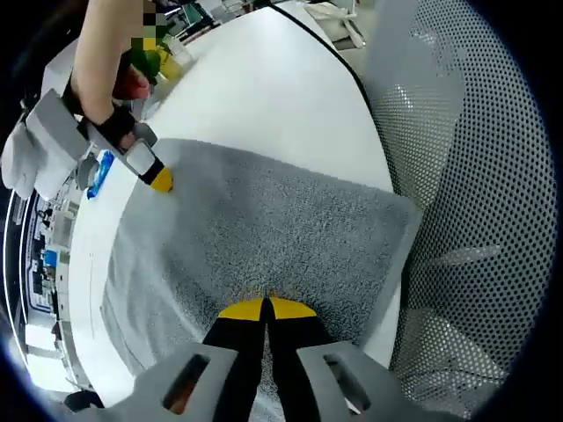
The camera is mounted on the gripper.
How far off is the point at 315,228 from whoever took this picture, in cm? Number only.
12.5
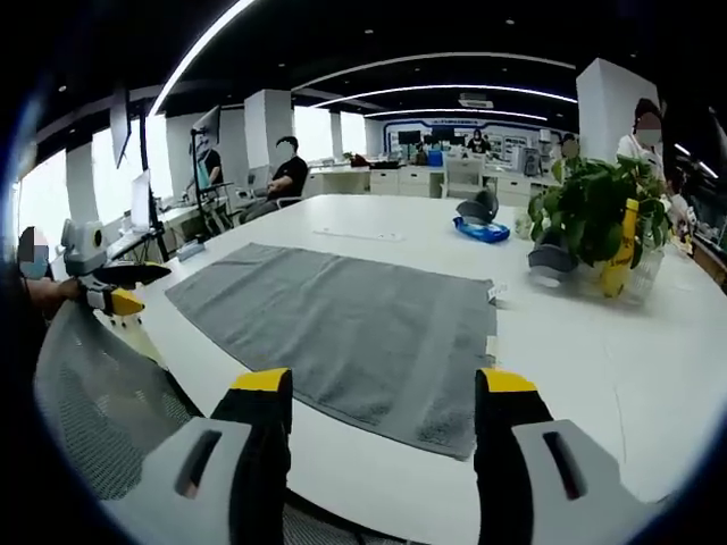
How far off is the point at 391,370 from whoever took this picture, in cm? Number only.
27.0
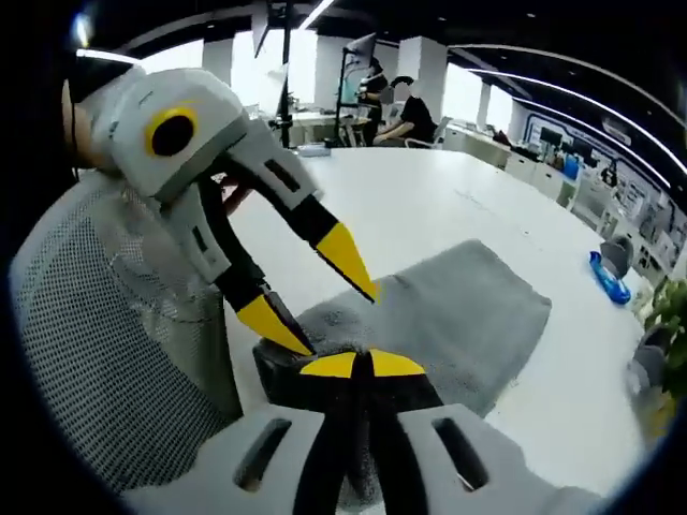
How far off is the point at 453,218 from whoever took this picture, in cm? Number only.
42.8
